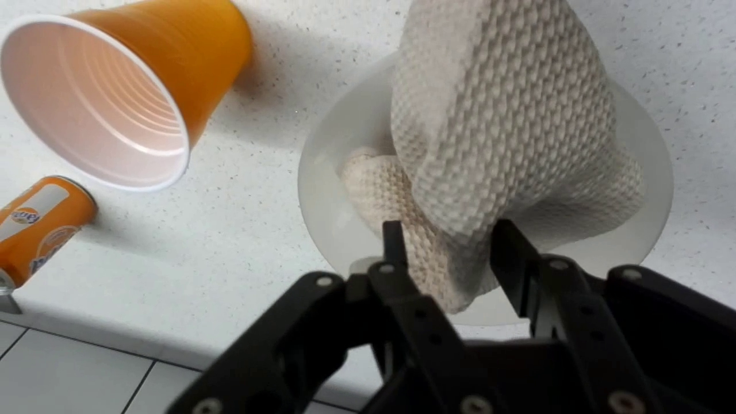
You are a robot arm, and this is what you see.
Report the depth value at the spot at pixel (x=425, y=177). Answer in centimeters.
Its depth is about 15.3 cm.
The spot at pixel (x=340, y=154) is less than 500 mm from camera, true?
yes
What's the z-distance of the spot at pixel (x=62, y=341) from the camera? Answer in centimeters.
Its depth is about 63.9 cm.
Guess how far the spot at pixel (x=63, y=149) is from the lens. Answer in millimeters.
Looks like 222 mm.
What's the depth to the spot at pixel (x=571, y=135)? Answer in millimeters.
149 mm.
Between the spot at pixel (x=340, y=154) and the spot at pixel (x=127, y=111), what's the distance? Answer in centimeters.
Roughly 12.0 cm.
